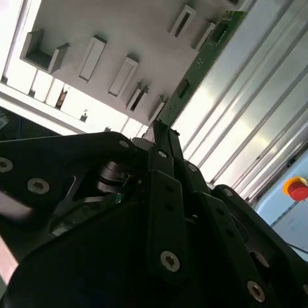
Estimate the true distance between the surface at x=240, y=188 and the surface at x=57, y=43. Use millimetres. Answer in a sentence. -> Going straight from the surface at x=240, y=188 to the surface at x=57, y=43 covers 365 mm.
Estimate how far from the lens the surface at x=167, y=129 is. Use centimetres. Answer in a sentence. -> Along the camera's viewing axis, the surface at x=167, y=129 is 16.4 cm out.
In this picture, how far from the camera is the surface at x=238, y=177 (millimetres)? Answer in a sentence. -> In camera coordinates, the surface at x=238, y=177 has a depth of 439 mm.
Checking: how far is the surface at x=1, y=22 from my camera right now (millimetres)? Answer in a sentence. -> The surface at x=1, y=22 sits 309 mm from the camera.
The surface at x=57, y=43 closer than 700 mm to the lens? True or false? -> True
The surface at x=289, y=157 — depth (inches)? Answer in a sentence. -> Seen from the camera, the surface at x=289, y=157 lies at a depth of 16.6 in.
